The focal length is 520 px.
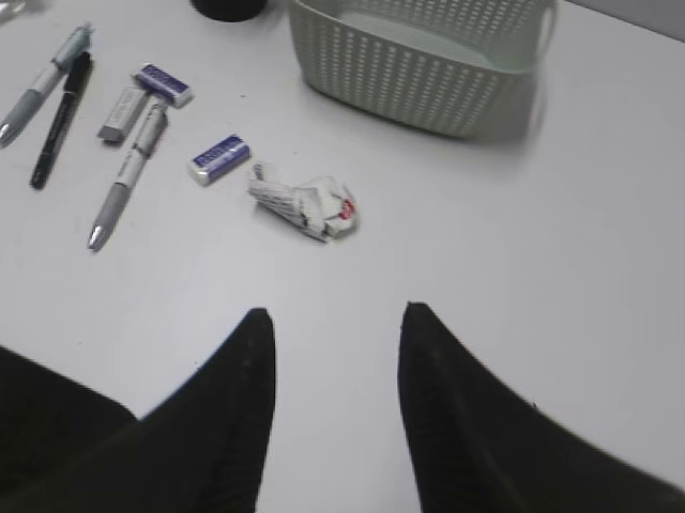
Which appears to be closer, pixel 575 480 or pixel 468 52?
pixel 575 480

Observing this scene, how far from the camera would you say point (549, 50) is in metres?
0.542

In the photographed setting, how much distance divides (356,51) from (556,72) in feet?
0.773

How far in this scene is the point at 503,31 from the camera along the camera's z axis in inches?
19.75

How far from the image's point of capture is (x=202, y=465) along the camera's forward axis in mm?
64

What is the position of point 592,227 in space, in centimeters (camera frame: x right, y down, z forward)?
(20.4, -0.8, 43.6)

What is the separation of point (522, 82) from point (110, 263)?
0.328 meters

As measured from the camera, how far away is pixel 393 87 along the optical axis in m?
0.421

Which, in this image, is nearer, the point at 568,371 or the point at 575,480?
the point at 575,480

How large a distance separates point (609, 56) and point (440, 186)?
0.867 ft

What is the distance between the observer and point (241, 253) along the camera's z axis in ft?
1.264

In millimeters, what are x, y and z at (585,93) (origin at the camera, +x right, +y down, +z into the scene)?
(235, -139, 515)

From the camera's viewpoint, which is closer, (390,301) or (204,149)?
(390,301)

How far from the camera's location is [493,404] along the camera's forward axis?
0.079 meters

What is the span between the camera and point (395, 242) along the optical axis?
1.334ft

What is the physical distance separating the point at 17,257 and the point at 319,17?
0.273 metres

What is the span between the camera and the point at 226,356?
0.093 metres
